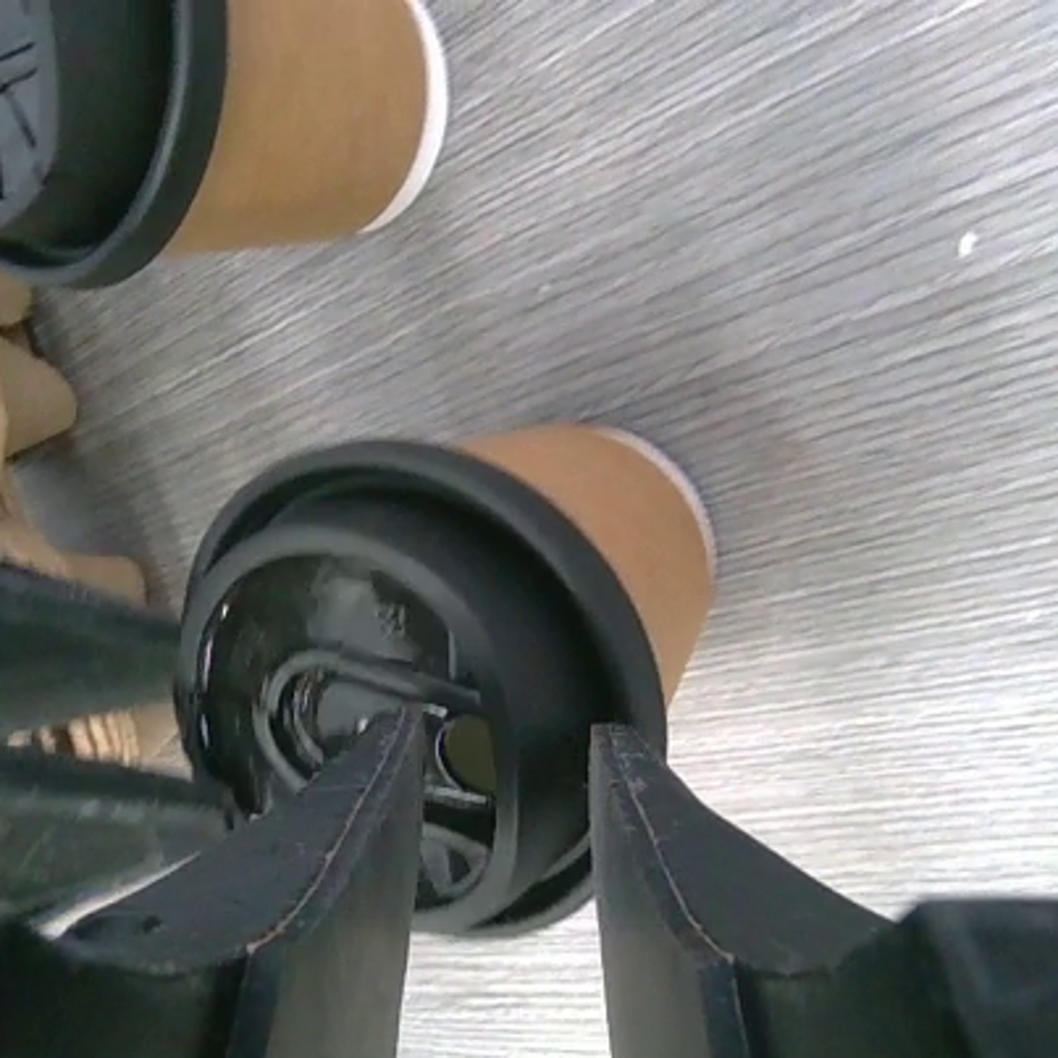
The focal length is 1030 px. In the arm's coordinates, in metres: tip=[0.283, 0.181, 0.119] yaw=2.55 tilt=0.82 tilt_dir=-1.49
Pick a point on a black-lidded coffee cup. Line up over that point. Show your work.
Black-lidded coffee cup: at (87, 137)
Going straight down, the gripper lands at: (504, 751)
Offset right in the image ≈ -0.082 m
Offset up in the image ≈ 0.090 m
Image right, in the arm's axes = (cos(yaw), sin(yaw)) = (cos(2.55), sin(2.55)) = (-0.830, 0.558)
Image up, in the arm's axes = (-sin(yaw), cos(yaw)) = (-0.558, -0.830)
Move = offset right · image right + offset up · image up = -0.082 · (-0.830, 0.558) + 0.090 · (-0.558, -0.830) = (0.018, -0.120) m
Goal = tip + move = (0.283, 0.181) + (0.018, -0.120) = (0.301, 0.061) m
Distance to move = √(0.018² + (-0.120)²) = 0.121 m
Lined up already (within 0.02 m)? 0.121 ≥ 0.02, so no
